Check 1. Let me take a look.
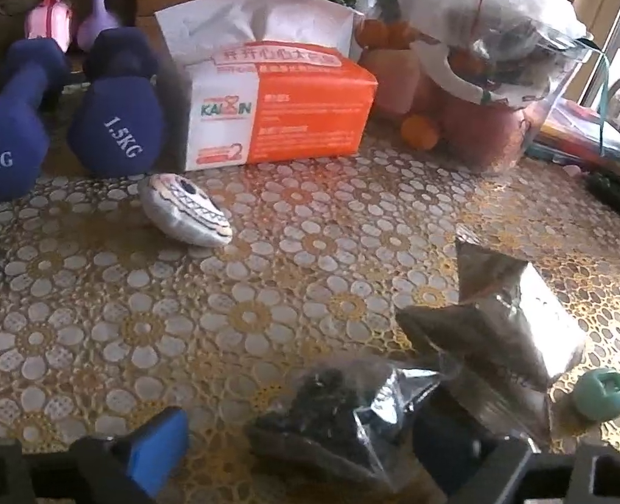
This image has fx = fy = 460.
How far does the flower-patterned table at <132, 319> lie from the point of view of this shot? The camera is 184 mm from the flower-patterned table at <132, 319>.
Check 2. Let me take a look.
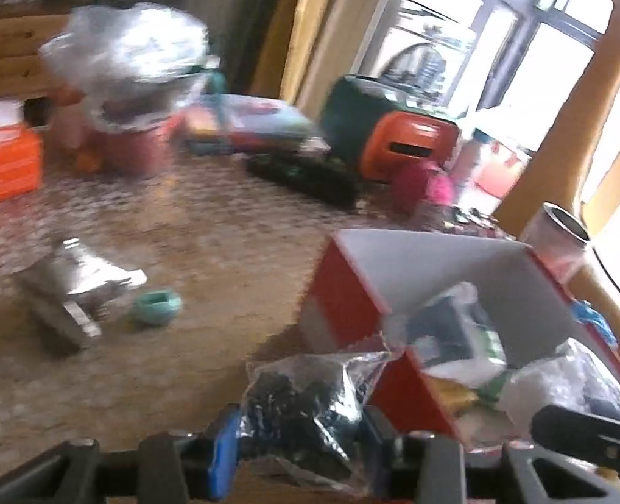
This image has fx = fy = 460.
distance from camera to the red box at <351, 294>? Its depth is about 334 mm.
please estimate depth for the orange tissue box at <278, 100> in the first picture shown About 262 mm.
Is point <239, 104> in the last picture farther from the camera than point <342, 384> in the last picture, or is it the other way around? I'd go with point <239, 104> in the last picture.
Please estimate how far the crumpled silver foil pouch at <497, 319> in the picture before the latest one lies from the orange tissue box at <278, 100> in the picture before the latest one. Roughly 179 mm in a straight line.
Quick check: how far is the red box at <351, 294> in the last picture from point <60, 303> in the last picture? Around 219 mm.
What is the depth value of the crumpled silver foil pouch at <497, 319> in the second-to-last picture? Depth: 159 mm.
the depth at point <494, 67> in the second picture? Estimated at 2520 mm.
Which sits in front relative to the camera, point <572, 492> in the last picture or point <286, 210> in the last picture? Point <572, 492> in the last picture sits closer.
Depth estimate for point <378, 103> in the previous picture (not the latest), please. The depth is 365 mm.
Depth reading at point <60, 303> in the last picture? I'd estimate 301 mm.
